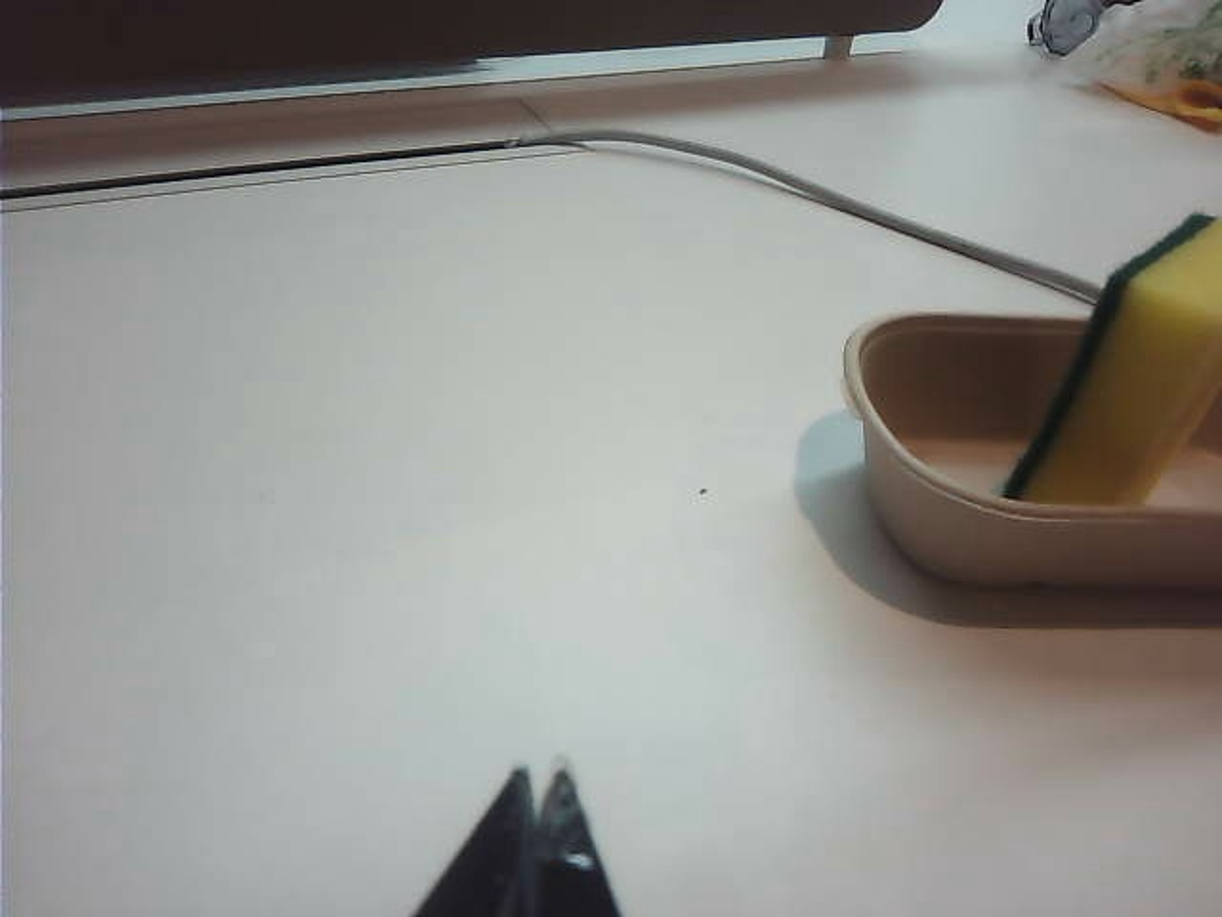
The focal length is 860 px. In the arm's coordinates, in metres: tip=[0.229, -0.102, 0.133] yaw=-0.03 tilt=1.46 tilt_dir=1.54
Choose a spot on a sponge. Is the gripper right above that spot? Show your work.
Sponge: pixel (1142, 381)
Going straight down, the gripper lands: below the picture
Offset right in the picture ≈ 0.146 m
Offset up in the picture ≈ 0.146 m
Picture right, in the arm's axes = (cos(yaw), sin(yaw)) = (cos(-0.03), sin(-0.03)) = (1.000, -0.030)
Picture up, in the arm's axes = (-sin(yaw), cos(yaw)) = (0.030, 1.000)
Move = offset right × picture right + offset up × picture up = 0.146 × (1.000, -0.030) + 0.146 × (0.030, 1.000) = (0.150, 0.142) m
Goal = tip + move = (0.229, -0.102) + (0.150, 0.142) = (0.379, 0.040) m
Distance to move = √(0.150² + 0.142²) = 0.207 m
Lined up (within 0.02 m)? 0.207 ≥ 0.02, so no
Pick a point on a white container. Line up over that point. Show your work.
White container: pixel (948, 390)
Going straight down, the gripper lands: below the picture
Offset right in the picture ≈ 0.131 m
Offset up in the picture ≈ 0.228 m
Picture right, in the arm's axes = (cos(yaw), sin(yaw)) = (cos(-0.03), sin(-0.03)) = (1.000, -0.030)
Picture up, in the arm's axes = (-sin(yaw), cos(yaw)) = (0.030, 1.000)
Move = offset right × picture right + offset up × picture up = 0.131 × (1.000, -0.030) + 0.228 × (0.030, 1.000) = (0.138, 0.224) m
Goal = tip + move = (0.229, -0.102) + (0.138, 0.224) = (0.367, 0.122) m
Distance to move = √(0.138² + 0.224²) = 0.263 m
Already lined up (within 0.02 m)? 0.263 ≥ 0.02, so no
